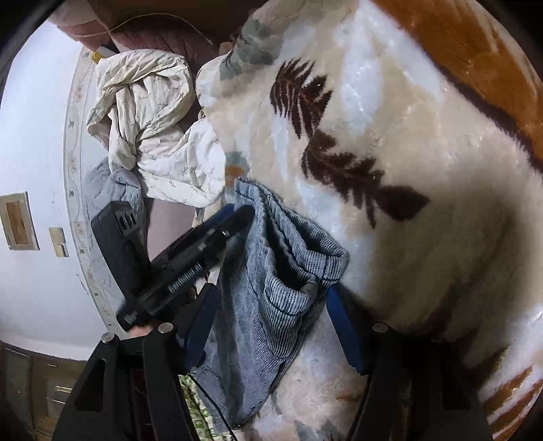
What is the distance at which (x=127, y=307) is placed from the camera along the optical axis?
147 millimetres

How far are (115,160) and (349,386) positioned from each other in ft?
2.023

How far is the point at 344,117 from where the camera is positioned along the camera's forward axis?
0.081 meters

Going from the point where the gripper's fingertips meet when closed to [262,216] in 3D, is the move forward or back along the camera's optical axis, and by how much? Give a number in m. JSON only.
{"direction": "forward", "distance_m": 0.041}

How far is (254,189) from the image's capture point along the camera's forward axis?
0.202 metres

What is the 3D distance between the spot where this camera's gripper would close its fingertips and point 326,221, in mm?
56

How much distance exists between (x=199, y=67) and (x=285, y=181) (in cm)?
40.3

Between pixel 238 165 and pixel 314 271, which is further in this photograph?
pixel 238 165

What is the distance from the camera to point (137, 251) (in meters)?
0.163

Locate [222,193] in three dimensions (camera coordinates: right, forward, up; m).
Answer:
(-0.078, 0.326, 0.063)

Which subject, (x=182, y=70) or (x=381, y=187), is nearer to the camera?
(x=381, y=187)

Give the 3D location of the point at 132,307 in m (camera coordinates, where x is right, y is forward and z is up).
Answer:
(-0.125, 0.149, -0.067)

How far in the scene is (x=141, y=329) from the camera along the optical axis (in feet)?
0.508

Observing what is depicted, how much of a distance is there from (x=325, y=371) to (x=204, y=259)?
0.414ft

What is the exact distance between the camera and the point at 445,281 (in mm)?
59

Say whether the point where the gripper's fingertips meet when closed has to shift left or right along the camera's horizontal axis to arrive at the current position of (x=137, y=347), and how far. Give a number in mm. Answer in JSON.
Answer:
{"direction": "left", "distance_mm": 57}

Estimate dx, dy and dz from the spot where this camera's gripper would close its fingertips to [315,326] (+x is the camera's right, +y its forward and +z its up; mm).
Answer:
(30, 5, -29)

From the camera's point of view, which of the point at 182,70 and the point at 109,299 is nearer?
the point at 182,70

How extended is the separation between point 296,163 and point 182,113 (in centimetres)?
39.0

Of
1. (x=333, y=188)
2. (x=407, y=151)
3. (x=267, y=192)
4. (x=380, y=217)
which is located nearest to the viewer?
(x=407, y=151)

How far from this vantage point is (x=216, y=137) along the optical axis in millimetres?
308

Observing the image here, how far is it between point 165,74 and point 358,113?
0.479 m

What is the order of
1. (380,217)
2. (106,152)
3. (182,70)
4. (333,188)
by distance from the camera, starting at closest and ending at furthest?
(380,217), (333,188), (182,70), (106,152)

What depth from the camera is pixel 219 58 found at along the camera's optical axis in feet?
0.773

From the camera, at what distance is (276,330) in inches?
4.93

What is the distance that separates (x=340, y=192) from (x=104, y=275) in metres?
0.959

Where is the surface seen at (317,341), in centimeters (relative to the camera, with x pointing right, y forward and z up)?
(3.2, 12.8, -7.6)
